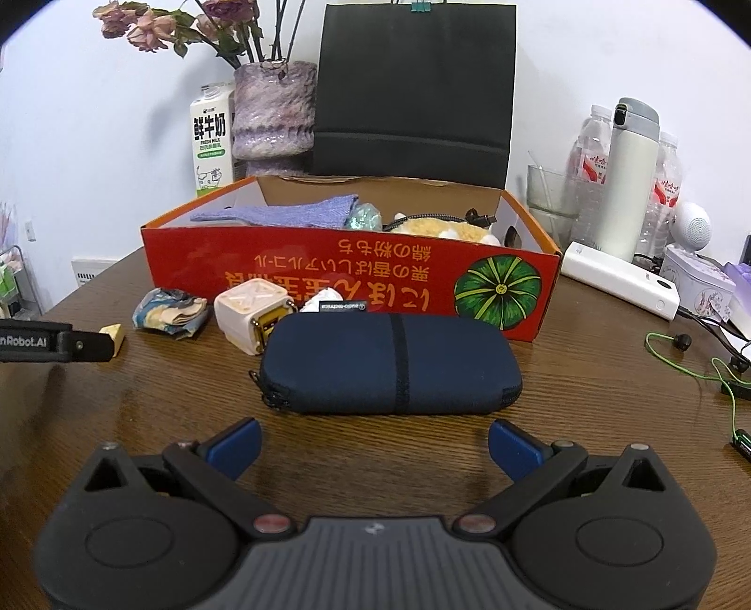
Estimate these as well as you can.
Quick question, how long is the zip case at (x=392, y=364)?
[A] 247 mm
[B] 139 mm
B
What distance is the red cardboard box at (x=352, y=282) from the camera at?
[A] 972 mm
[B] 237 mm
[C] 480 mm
B
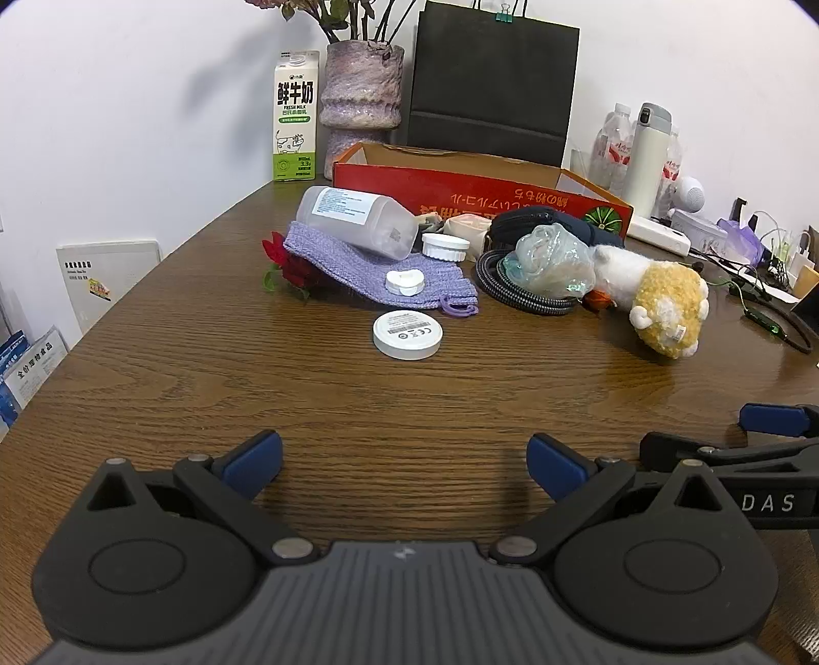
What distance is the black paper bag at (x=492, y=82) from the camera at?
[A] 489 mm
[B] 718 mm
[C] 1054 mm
A
